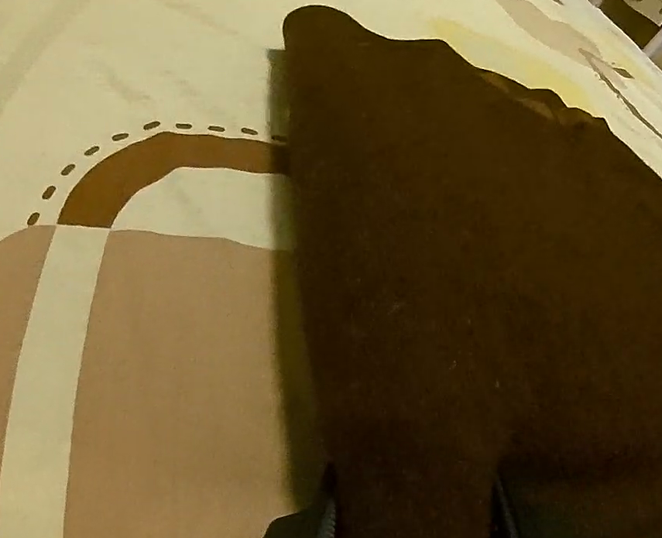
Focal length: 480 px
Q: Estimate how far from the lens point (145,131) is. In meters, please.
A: 0.169m
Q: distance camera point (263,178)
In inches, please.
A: 6.7in
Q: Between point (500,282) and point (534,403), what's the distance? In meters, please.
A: 0.037m
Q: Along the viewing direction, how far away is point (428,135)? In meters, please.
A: 0.169m
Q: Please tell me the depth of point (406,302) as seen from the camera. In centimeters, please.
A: 11.6cm
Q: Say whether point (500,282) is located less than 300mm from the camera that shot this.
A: yep
